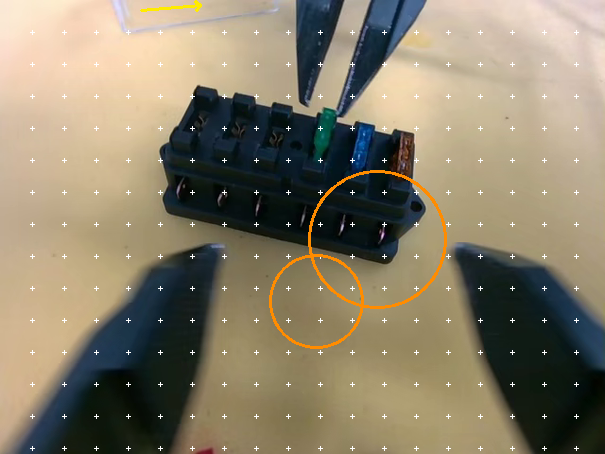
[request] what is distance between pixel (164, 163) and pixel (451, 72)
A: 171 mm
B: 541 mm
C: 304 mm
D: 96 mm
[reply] A
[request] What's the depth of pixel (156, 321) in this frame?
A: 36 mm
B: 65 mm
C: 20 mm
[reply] B
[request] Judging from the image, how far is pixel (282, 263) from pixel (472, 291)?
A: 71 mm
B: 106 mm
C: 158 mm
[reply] A
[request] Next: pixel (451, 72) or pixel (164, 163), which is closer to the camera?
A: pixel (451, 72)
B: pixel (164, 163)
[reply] B
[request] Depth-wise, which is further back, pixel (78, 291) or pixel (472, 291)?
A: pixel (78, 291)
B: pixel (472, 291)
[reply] A
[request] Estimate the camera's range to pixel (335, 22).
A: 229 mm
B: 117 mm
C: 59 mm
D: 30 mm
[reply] B
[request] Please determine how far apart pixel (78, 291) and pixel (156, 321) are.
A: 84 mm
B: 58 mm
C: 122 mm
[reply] A
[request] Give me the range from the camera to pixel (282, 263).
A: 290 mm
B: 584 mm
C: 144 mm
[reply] C
